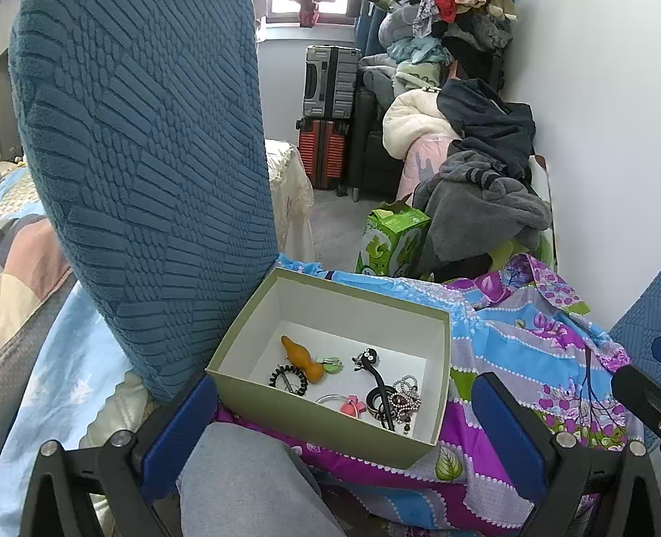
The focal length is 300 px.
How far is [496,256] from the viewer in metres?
0.718

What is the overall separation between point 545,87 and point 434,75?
0.511 m

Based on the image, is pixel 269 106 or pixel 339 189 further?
pixel 269 106

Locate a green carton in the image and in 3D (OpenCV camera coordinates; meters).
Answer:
(391, 243), at (0.172, -0.070, 0.838)

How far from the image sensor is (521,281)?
680 mm

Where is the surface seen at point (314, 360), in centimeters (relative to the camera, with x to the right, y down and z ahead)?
(-2.3, 13.2, 41.9)

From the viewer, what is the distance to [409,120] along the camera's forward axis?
1092 mm

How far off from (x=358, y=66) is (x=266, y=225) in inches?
48.43

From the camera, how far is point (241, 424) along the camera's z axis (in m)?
0.327

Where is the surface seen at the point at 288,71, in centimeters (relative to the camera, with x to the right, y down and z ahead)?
(-30.3, -136.7, 175.7)

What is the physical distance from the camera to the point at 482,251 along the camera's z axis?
0.718 meters

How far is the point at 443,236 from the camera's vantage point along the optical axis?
0.804 m

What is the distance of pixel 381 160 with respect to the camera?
1419mm

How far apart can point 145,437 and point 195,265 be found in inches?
10.10

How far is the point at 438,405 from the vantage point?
272 mm

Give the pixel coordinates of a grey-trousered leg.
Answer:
(269, 520)

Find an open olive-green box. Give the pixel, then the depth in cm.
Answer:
(297, 421), 29.3 cm

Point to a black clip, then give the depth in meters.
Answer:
(378, 386), 0.377 meters

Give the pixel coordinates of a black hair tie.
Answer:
[288,379]

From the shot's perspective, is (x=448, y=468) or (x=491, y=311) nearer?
(x=448, y=468)

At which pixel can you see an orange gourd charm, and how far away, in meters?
[301, 357], 0.398 meters

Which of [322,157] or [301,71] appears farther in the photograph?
[301,71]

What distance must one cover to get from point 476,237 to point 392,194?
919 mm
